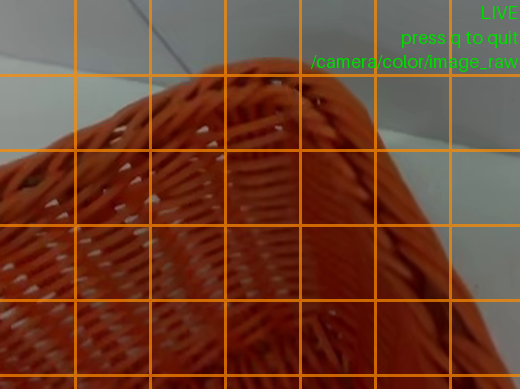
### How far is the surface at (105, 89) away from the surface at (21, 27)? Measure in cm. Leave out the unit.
4.3

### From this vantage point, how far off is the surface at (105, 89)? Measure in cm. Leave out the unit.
42.1

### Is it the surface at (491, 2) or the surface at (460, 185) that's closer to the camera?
surface at (491, 2)

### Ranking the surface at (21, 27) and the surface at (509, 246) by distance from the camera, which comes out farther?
surface at (21, 27)

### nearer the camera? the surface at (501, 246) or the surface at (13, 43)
surface at (501, 246)

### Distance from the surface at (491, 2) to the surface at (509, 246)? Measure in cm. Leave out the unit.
9.9

